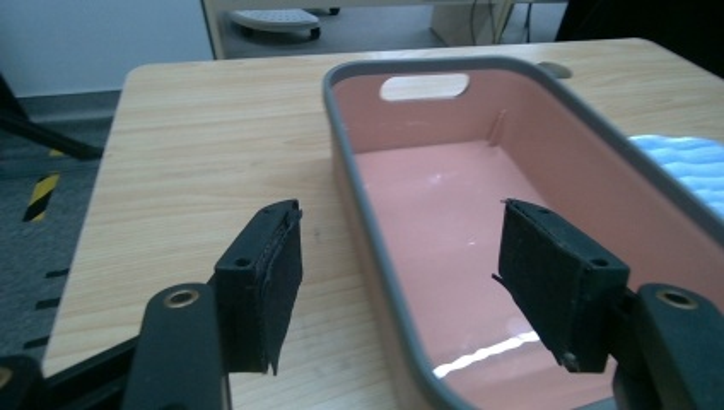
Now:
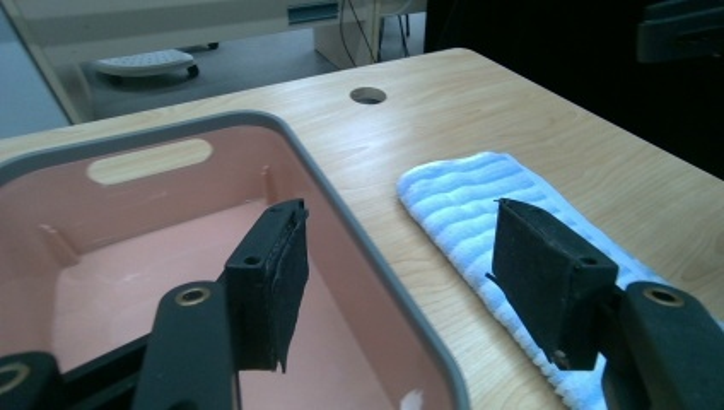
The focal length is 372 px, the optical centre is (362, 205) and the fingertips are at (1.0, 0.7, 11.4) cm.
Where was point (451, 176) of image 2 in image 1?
[665, 151]
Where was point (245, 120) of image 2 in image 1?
[505, 65]
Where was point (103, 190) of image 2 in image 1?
[383, 104]
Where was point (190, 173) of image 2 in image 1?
[444, 103]
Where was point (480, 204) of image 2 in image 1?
[697, 180]
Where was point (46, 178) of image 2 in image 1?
[357, 84]
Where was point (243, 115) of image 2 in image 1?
[506, 60]
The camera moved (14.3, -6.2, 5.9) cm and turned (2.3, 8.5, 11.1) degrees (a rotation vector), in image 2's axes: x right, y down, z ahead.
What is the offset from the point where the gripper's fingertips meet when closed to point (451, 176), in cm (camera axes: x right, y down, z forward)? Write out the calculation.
In image 1: (665, 151)
Lens distortion: small
Without the rotation = (665, 151) rotated by (-2.3, -8.5, -11.1) degrees = (569, 124)
Parallax in x = 569 - 451 = 118 px
Pixels from centre = 569 - 362 = 207 px
Depth = (focal length * move right - pixels from centre * move ahead) / parallax = (372 * 14.3 - 207 * 5.9) / 118 = (5319.6 - 1221.3) / 118 = 4098.3 / 118 = 34.7 cm
Right of the camera = (x - centre x) * depth / focal length = (451 - 362) * 34.7 / 372 = 8.3 cm
Down from the camera = (y - centre y) * depth / focal length = (176 - 205) * 34.7 / 372 = -2.7 cm
From the fingertips = (right, down, depth) - fingertips = (8.3, -2.7, 34.7) - (1.0, 0.7, 11.4) = (7.3, -3.4, 23.3) cm
Between the fingers? no
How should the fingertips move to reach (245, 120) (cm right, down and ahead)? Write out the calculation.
In image 1: (505, 65)
Lens distortion: small
Without the rotation = (505, 65) rotated by (-2.3, -8.5, -11.1) degrees = (417, 68)
Parallax in x = 417 - 245 = 172 px
Pixels from centre = 417 - 362 = 55 px
Depth = (focal length * move right - pixels from centre * move ahead) / parallax = (372 * 14.3 - 55 * 5.9) / 172 = (5319.6 - 324.5) / 172 = 4995.1 / 172 = 29.0 cm
Right of the camera = (x - centre x) * depth / focal length = (245 - 362) * 29.0 / 372 = -9.1 cm
Down from the camera = (y - centre y) * depth / focal length = (120 - 205) * 29.0 / 372 = -6.6 cm
From the fingertips = (right, down, depth) - fingertips = (-9.1, -6.6, 29.0) - (1.0, 0.7, 11.4) = (-10.1, -7.3, 17.6) cm
Between the fingers? no
